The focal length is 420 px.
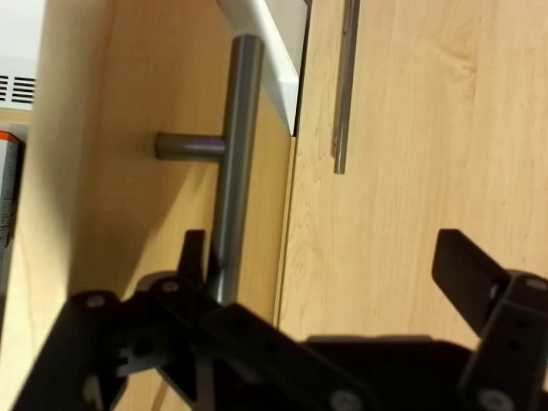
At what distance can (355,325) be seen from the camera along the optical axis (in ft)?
1.531

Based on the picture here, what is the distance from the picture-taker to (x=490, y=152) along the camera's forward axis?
0.483 metres

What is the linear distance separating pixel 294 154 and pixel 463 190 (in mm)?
192

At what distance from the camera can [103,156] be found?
0.117m

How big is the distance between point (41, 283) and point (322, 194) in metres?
0.385

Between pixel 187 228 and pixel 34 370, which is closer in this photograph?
pixel 34 370

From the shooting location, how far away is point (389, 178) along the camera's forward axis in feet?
1.563

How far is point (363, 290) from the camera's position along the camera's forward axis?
469 mm

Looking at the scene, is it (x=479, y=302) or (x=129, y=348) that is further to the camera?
(x=479, y=302)

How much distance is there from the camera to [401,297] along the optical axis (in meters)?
0.470

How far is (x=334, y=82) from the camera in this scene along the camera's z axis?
1.575ft

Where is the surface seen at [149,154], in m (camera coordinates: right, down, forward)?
(-0.044, -0.018, 0.144)

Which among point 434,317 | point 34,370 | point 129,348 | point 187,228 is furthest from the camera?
point 434,317

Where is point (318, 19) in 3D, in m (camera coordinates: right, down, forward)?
(0.051, -0.214, 0.484)

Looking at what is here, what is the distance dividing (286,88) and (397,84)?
12.4cm

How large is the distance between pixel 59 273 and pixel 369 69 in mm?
443

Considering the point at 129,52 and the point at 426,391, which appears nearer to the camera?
the point at 426,391

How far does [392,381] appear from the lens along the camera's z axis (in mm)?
86

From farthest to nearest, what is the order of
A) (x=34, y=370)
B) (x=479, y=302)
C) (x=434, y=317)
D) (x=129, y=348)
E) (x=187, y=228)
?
(x=434, y=317), (x=187, y=228), (x=479, y=302), (x=129, y=348), (x=34, y=370)

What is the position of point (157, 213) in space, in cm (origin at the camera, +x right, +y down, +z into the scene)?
(-4.3, 0.3, 15.2)

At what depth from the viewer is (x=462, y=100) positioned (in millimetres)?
485

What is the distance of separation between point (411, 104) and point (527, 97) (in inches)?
5.06

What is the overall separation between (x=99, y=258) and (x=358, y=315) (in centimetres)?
39.1
